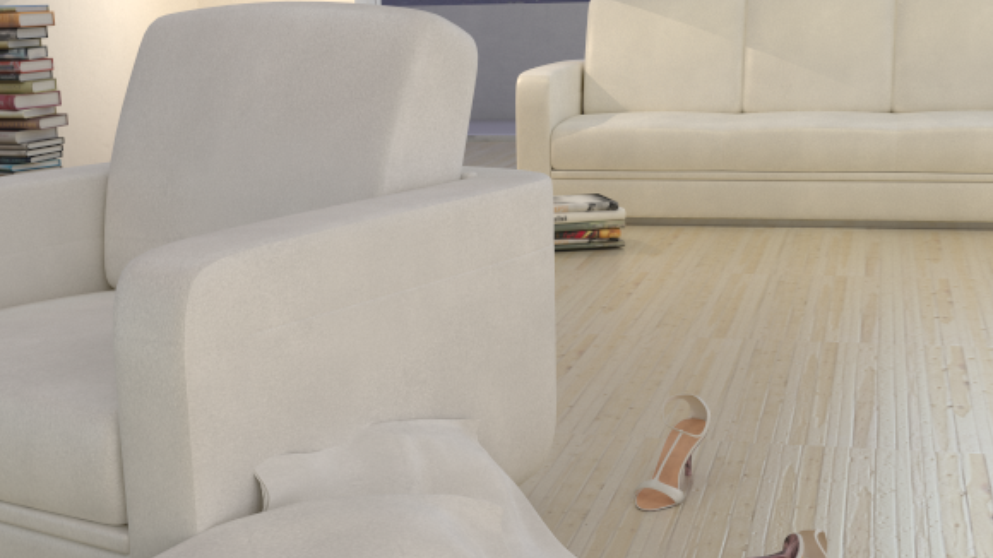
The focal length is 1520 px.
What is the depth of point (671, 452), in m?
2.652
